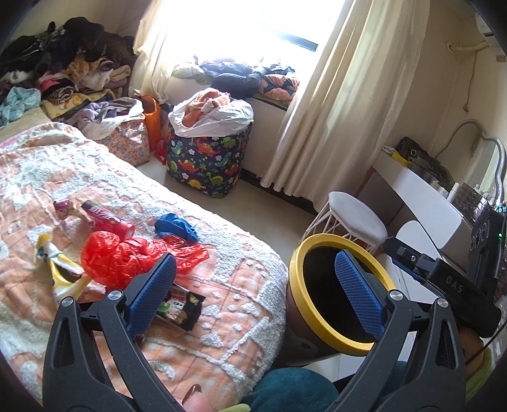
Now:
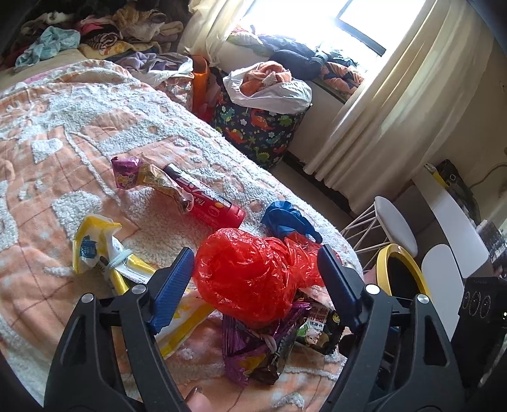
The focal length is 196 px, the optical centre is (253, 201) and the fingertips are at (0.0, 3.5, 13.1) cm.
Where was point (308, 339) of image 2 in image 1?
[168, 315]
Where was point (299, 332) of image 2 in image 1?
[160, 308]
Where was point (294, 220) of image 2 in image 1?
[172, 226]
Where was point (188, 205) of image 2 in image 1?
[91, 224]
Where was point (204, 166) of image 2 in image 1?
[114, 198]
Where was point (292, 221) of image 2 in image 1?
[170, 227]
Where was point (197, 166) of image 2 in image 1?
[109, 199]
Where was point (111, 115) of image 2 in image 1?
[60, 172]
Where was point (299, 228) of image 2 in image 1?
[177, 232]
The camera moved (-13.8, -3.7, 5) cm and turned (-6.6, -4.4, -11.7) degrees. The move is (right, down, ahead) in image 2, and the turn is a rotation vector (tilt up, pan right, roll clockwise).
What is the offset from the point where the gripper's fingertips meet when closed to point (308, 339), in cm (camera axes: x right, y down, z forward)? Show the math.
Same point in image 1: (168, 315)
Lens distortion: too large to triangulate
Estimated depth ≈ 12.8 cm
Right of the camera ≈ 4.6 cm
Down from the camera ≈ 11.5 cm
Offset = (right, down, depth) − fingertips = (4.6, 11.5, 12.8) − (0.0, 3.5, 13.1) = (4.6, 8.0, -0.3) cm
Would closing now pinch that exact spot? no
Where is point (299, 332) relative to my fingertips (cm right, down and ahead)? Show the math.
Same point in image 1: (160, 308)
Lens distortion: too large to triangulate
Estimated depth ≈ 13.3 cm
Right of the camera ≈ 3.9 cm
Down from the camera ≈ 10.9 cm
Offset = (right, down, depth) − fingertips = (3.9, 10.9, 13.3) − (0.0, 3.5, 13.1) = (3.9, 7.4, 0.2) cm
Would closing now pinch that exact spot? no
